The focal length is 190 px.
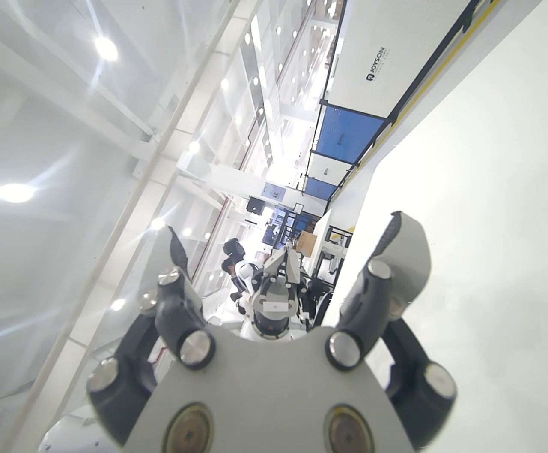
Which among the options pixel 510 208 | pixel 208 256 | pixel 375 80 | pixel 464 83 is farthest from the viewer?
pixel 208 256

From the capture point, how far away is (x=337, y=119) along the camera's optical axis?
323.9cm

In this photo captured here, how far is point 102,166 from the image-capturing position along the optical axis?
279.4 cm

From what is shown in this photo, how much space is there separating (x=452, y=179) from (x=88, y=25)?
3.773 meters

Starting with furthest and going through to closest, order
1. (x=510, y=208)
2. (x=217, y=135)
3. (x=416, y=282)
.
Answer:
1. (x=217, y=135)
2. (x=510, y=208)
3. (x=416, y=282)

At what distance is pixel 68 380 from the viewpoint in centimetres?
288.6

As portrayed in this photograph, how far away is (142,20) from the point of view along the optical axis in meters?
2.568

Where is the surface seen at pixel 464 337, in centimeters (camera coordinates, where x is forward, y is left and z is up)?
(18.8, -17.5, -12.4)

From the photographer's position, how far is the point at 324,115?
325.7cm

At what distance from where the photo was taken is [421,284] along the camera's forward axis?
3.06 inches

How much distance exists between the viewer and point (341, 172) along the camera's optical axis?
4465 mm

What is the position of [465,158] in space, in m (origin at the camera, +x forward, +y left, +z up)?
(0.267, -0.248, 0.074)

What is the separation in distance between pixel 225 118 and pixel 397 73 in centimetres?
360.4

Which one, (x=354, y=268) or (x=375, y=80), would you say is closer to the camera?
(x=354, y=268)

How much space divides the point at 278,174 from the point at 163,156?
3.392 meters

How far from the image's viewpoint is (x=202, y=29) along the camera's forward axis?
3.343 metres

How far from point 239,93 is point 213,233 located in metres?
3.661

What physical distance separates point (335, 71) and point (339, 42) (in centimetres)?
33.6

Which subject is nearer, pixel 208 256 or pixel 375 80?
pixel 375 80

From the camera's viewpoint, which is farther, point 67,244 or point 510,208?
point 67,244

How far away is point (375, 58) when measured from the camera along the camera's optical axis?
220.8 cm

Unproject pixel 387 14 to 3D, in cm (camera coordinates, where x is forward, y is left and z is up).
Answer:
(183.8, -95.6, 190.1)

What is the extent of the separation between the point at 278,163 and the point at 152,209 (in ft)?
12.639
